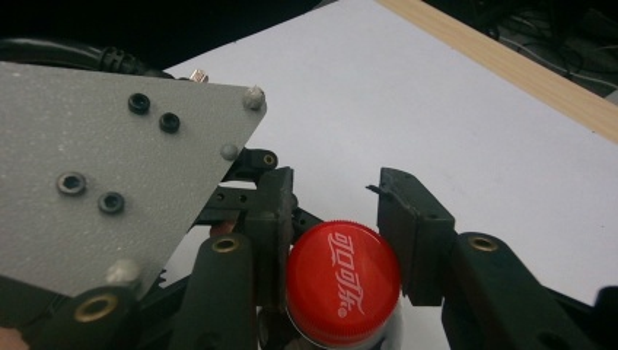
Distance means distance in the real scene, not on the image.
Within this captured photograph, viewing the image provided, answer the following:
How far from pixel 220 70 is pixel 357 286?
0.393m

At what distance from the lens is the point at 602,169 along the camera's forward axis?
322 millimetres

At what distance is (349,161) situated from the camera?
0.333 metres

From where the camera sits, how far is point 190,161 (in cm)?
6.1

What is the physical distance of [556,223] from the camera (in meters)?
0.289

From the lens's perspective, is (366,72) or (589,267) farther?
(366,72)

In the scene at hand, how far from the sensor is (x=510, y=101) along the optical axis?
0.381 meters

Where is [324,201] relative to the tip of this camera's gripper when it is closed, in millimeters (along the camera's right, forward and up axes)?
(6, 193, -20)

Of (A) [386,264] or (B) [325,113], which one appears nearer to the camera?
(A) [386,264]

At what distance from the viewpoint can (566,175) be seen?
31.8 centimetres

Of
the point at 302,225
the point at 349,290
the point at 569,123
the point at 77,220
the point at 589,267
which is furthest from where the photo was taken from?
the point at 569,123

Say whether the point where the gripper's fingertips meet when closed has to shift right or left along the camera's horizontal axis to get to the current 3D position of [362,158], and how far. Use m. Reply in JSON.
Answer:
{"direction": "right", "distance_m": 0.048}

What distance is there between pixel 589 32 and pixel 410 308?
1.780 meters

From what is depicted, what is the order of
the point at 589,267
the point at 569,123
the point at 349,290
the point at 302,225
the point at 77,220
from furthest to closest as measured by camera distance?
the point at 569,123 → the point at 589,267 → the point at 302,225 → the point at 349,290 → the point at 77,220

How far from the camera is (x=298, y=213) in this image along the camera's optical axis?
0.482 feet

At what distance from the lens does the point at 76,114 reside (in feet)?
0.175

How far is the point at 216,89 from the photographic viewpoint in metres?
0.069

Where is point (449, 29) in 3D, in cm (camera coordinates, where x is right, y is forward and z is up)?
(21.7, 48.3, 22.2)

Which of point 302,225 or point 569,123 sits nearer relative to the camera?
point 302,225

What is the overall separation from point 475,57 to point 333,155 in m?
0.281

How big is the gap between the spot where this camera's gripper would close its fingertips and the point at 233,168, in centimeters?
4.6

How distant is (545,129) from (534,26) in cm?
146.2

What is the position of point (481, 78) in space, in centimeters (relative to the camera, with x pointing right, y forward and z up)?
(22.3, 40.5, 12.4)

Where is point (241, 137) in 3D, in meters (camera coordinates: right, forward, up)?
(-0.015, 0.069, 0.008)

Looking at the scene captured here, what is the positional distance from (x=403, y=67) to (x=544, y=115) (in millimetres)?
174

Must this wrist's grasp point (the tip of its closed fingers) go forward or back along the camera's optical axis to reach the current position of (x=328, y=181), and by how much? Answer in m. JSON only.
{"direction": "forward", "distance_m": 0.206}

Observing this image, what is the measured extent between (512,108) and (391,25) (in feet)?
0.697
